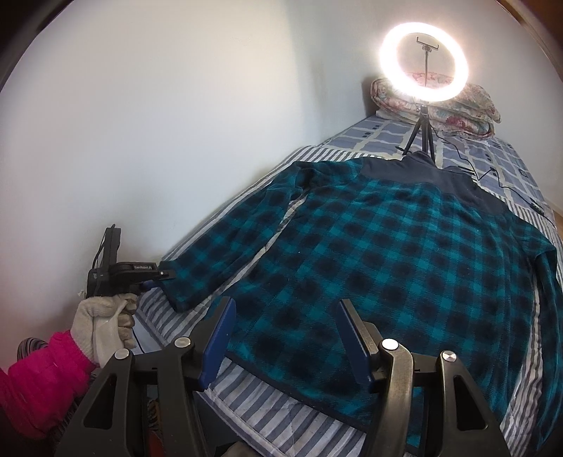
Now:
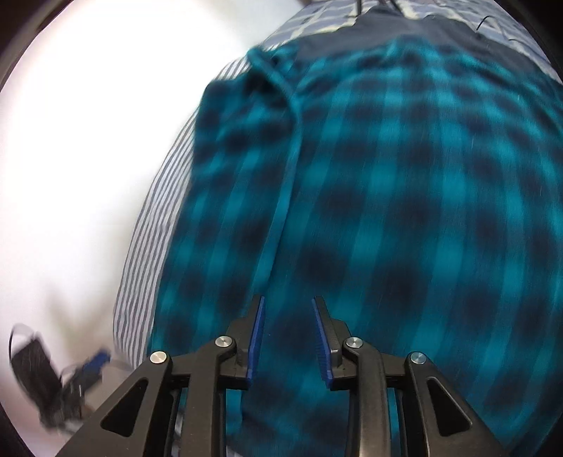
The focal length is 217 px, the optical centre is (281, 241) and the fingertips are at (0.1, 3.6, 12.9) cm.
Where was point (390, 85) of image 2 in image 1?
[408, 212]
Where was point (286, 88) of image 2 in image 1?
[352, 191]
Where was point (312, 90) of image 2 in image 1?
[367, 200]
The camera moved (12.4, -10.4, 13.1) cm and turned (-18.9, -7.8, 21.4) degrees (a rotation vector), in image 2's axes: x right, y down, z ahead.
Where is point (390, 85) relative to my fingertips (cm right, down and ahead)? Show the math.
Match in image 1: (408, 212)
Lens distortion: noticeable, but triangulation still works here
With the camera's turn undone = (408, 212) rotated by (18.9, 7.8, -21.4) degrees = (435, 61)
Shift in x = 435 - 390 = 45 px
Pixels from centre = 435 - 281 = 154 px
Depth = (focal length * move right - pixels from centre * move ahead) / shift = (217 * 12.4 - 154 * 13.1) / 45 = (2690.8 - 2017.4) / 45 = 673.4 / 45 = 15.0 cm
Right of the camera ≈ 10.6 cm
Down from the camera ≈ -15.2 cm
Offset = (right, down, depth) - fingertips = (10.6, -15.2, 15.0) - (0.1, 3.6, 12.9) = (10.5, -18.8, 2.1) cm
If I closed now, would that point be between the fingertips? no
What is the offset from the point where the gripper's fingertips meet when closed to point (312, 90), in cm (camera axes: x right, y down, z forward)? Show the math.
Match in image 1: (367, 200)
Lens distortion: noticeable, but triangulation still works here
With the camera's turn undone = (367, 200) rotated by (18.9, 7.8, -21.4) degrees = (379, 69)
Shift in x = 379 - 312 = 67 px
Pixels from centre = 379 - 281 = 98 px
Depth = (focal length * move right - pixels from centre * move ahead) / shift = (217 * 12.4 - 98 * 13.1) / 67 = (2690.8 - 1283.8) / 67 = 1407 / 67 = 21.0 cm
Right of the camera ≈ 3.7 cm
Down from the camera ≈ -18.0 cm
Offset = (right, down, depth) - fingertips = (3.7, -18.0, 21.0) - (0.1, 3.6, 12.9) = (3.6, -21.6, 8.1) cm
If I closed now, would that point be between the fingertips? no
